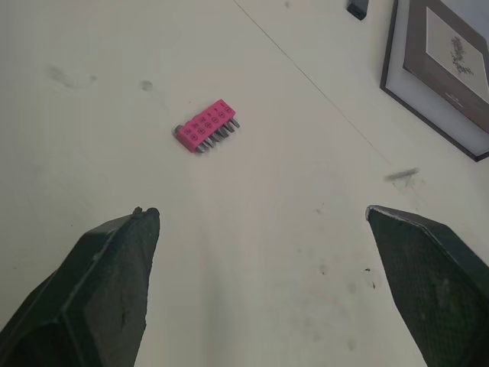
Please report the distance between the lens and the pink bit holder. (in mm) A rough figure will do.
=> It's roughly 206 mm from the lens.
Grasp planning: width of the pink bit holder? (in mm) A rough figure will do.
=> Probably around 22 mm.
